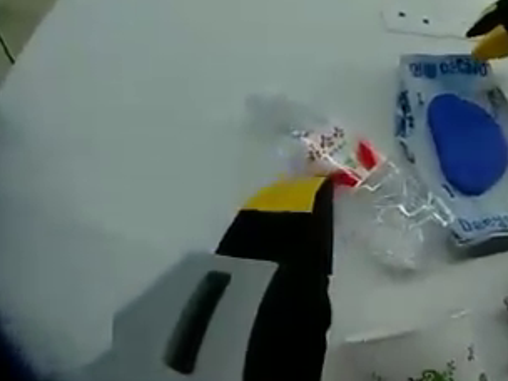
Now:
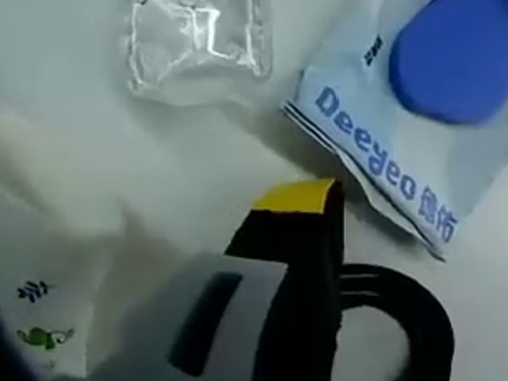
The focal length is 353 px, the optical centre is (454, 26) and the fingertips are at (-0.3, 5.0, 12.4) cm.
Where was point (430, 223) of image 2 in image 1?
out of view
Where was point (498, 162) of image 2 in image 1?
out of view
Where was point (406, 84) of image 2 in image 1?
[467, 184]
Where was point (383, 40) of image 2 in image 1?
[441, 177]
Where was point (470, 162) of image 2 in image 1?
out of view
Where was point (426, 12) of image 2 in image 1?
[439, 143]
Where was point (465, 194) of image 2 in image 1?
out of view
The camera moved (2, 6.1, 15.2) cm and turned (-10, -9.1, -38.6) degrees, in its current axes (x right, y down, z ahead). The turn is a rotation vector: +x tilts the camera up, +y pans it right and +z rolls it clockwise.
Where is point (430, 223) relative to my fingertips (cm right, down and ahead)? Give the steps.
In image 1: out of view, so can't triangulate
Depth ≈ 13.6 cm
Right of the camera ≈ -1.0 cm
Down from the camera ≈ 8.6 cm
From the fingertips = (right, down, depth) - fingertips = (-1.0, 8.6, 13.6) - (-0.3, 5.0, 12.4) = (-0.7, 3.6, 1.2) cm
Between the fingers? no
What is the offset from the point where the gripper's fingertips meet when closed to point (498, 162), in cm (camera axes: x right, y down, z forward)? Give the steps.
In image 1: out of view, so can't triangulate
Depth ≈ 18.4 cm
Right of the camera ≈ 2.5 cm
Down from the camera ≈ 7.6 cm
From the fingertips = (right, down, depth) - fingertips = (2.5, 7.6, 18.4) - (-0.3, 5.0, 12.4) = (2.8, 2.6, 6.0) cm
Between the fingers? no
